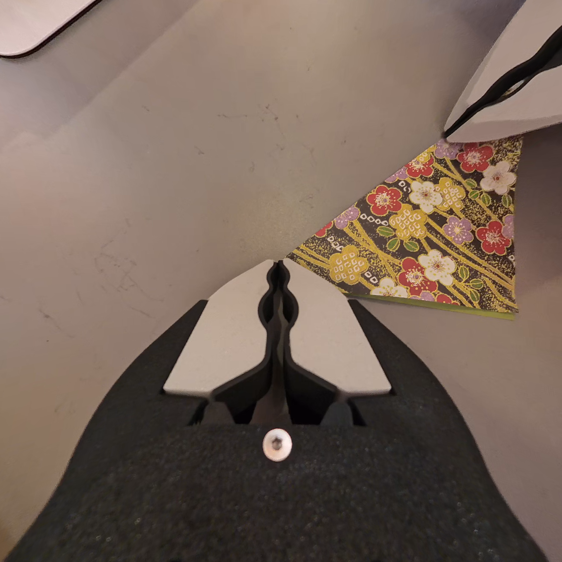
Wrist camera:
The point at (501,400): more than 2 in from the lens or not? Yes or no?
yes
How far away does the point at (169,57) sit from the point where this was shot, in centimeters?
about 17.5 cm
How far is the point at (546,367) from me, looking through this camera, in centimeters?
about 12.9 cm
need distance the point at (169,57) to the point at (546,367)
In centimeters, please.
about 31.6 cm
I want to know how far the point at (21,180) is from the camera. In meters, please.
about 0.165 m
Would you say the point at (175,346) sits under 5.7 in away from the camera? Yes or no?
yes
